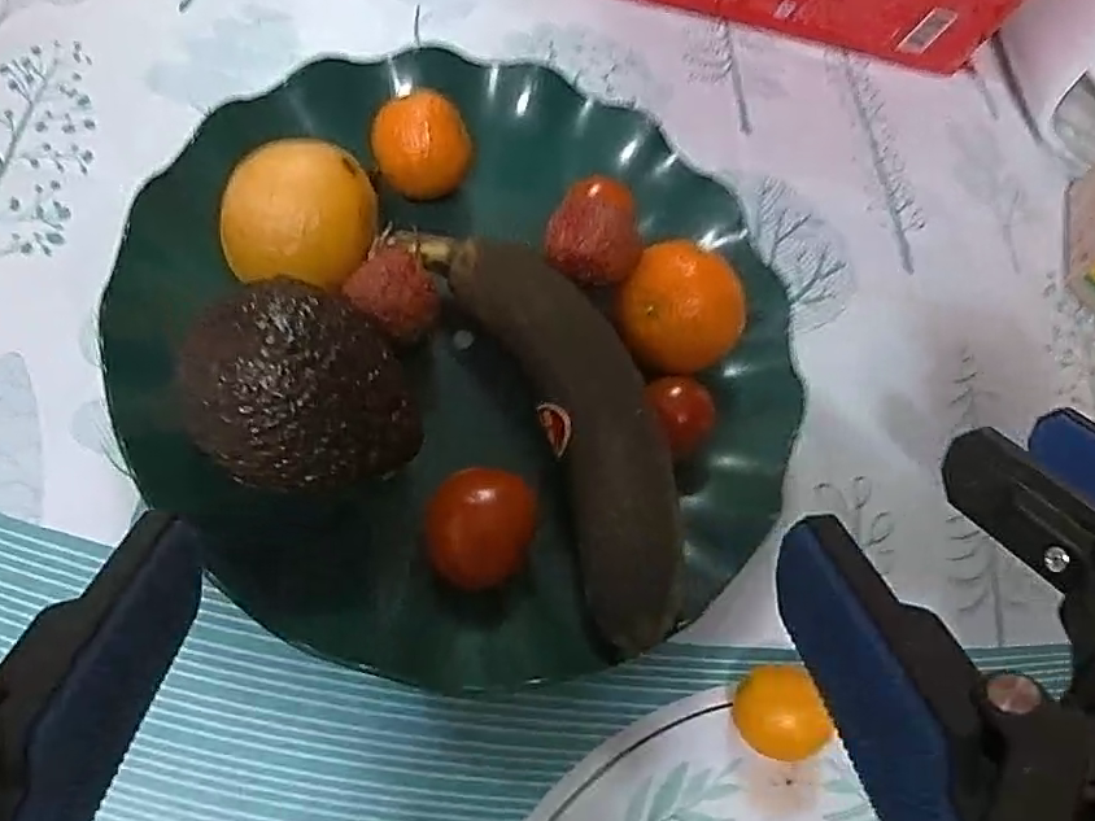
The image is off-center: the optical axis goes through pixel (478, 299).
**Question:** Give the 3D coordinates of the avocado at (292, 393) relative to the camera origin, in centimetres, with the axis convention x right, y down, z forward.
**Answer:** (-4.8, 2.1, 20.0)

